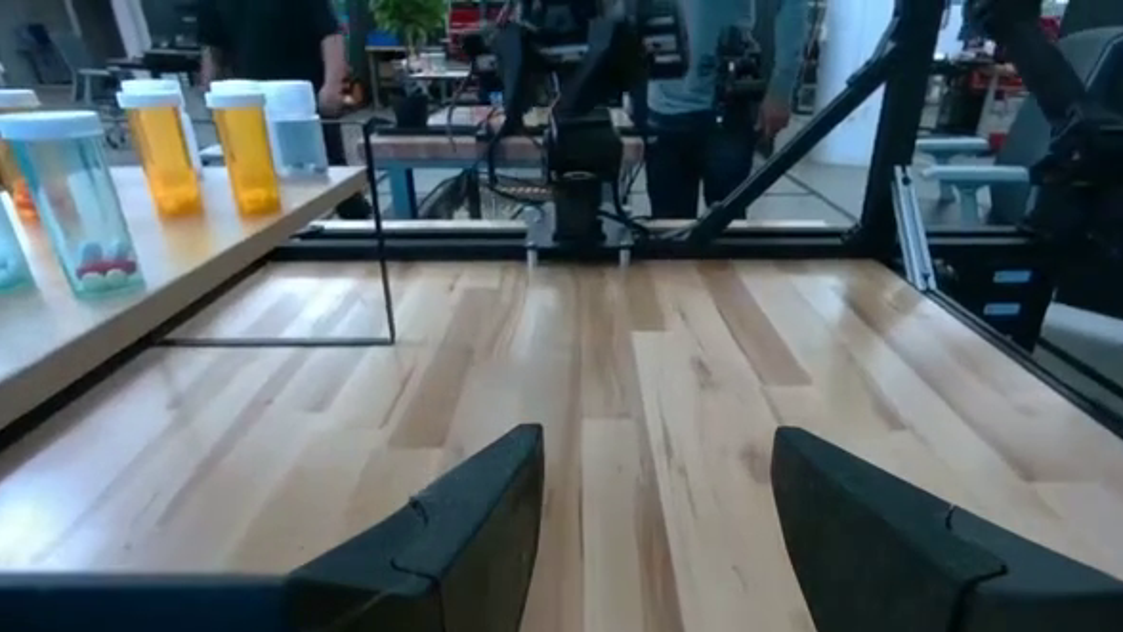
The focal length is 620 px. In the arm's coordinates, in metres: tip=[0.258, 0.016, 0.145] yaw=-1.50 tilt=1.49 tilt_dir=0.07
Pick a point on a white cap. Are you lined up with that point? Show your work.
White cap: pixel (81, 130)
Where the gripper would land if it went straight down: below the picture
Error right in the picture ≈ -0.191 m
Error up in the picture ≈ 0.125 m
Picture right, in the arm's axes = (cos(yaw), sin(yaw)) = (cos(-1.50), sin(-1.50)) = (0.071, -0.997)
Picture up, in the arm's axes = (-sin(yaw), cos(yaw)) = (0.997, 0.071)
Move = error right × picture right + error up × picture up = -0.191 × (0.071, -0.997) + 0.125 × (0.997, 0.071) = (0.111, 0.199) m
New position = tip + move = (0.258, 0.016) + (0.111, 0.199) = (0.369, 0.215) m
Distance to move = √(0.111² + 0.199²) = 0.228 m
Lined up (within 0.02 m)? 0.228 ≥ 0.02, so no
